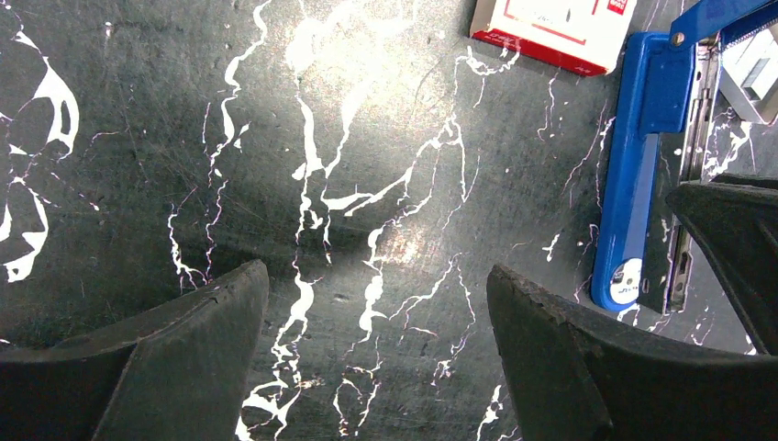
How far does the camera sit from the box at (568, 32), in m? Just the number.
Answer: 0.166
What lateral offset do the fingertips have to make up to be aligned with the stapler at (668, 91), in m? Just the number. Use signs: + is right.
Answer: +0.137
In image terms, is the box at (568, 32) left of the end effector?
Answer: Nope.
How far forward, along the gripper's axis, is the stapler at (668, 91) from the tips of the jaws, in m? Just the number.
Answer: 0.083
